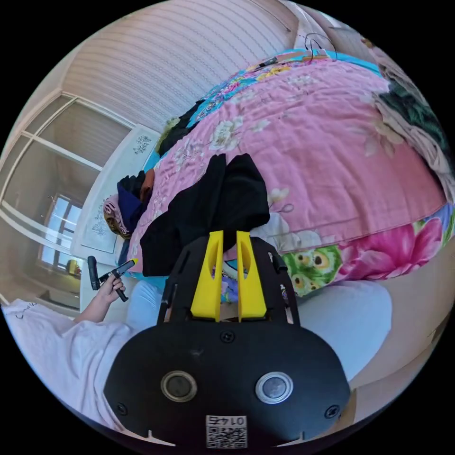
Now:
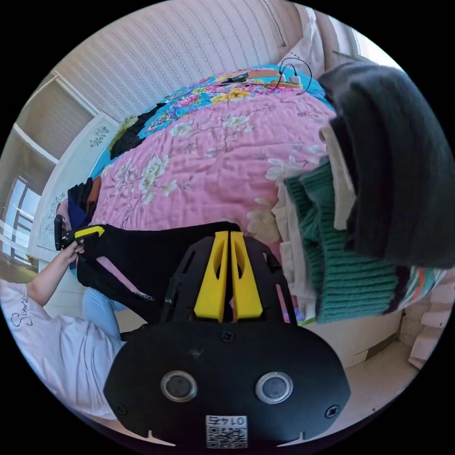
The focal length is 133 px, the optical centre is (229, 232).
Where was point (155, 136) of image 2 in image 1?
[211, 115]
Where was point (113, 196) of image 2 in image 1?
[173, 174]
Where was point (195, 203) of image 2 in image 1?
[307, 123]
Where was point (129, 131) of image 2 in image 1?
[174, 129]
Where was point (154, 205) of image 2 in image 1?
[246, 144]
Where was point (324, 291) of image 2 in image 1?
moved
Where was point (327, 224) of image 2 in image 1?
moved
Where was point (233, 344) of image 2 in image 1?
on the gripper
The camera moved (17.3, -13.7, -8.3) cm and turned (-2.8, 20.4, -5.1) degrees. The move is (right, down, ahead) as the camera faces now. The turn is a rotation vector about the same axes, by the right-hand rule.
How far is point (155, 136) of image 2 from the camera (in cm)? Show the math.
In image 1: (211, 115)
Lens distortion: too large to triangulate
Depth by eye ~ 50.6 cm
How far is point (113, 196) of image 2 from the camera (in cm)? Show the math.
In image 1: (173, 174)
Lens distortion: too large to triangulate
Depth by eye ~ 47.9 cm
